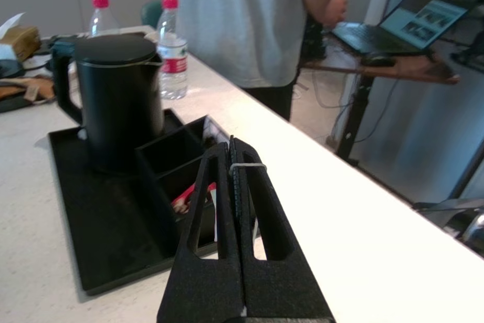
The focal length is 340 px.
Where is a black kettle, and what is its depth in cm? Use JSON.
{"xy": [117, 59], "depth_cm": 46.2}
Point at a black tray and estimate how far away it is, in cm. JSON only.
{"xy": [124, 241], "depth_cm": 44.7}
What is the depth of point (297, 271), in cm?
7.8
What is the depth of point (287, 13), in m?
0.880
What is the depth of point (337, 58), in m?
1.183
